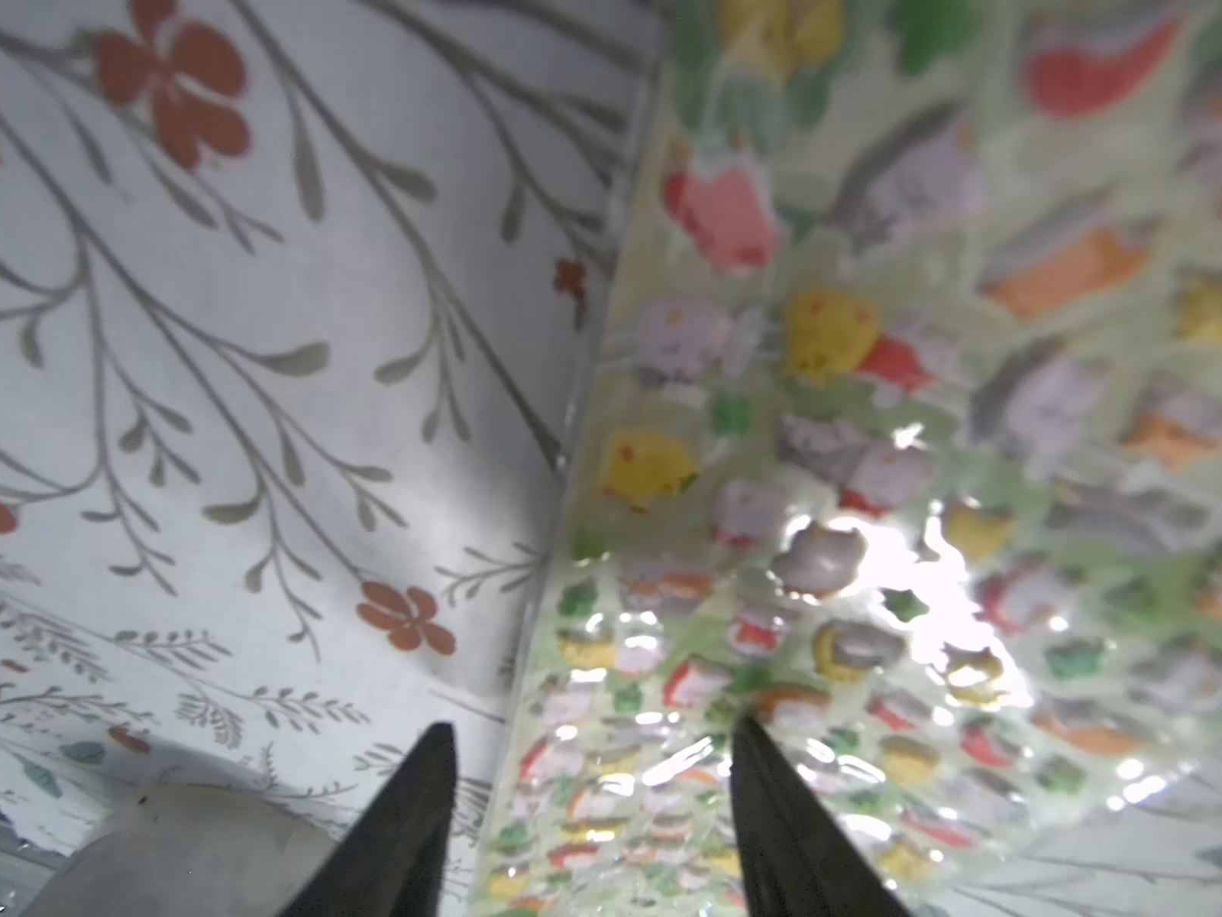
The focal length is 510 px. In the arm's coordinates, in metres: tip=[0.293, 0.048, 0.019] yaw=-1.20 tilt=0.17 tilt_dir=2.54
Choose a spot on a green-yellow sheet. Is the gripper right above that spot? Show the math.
Green-yellow sheet: at (887, 396)
Spot straight below the gripper: (591, 736)
Offset right in the image ≈ 0.032 m
Offset up in the image ≈ 0.069 m
Image right, in the arm's axes = (cos(yaw), sin(yaw)) = (cos(-1.20), sin(-1.20)) = (0.362, -0.932)
Image up, in the arm's axes = (-sin(yaw), cos(yaw)) = (0.932, 0.362)
Move = offset right * image right + offset up * image up = 0.032 * (0.362, -0.932) + 0.069 * (0.932, 0.362) = (0.076, -0.005) m
Goal = tip + move = (0.293, 0.048) + (0.076, -0.005) = (0.369, 0.043) m
Length of the move = sqrt(0.076^2 + (-0.005)^2) = 0.076 m
Lined up (within 0.02 m)? 0.076 >= 0.02, so no
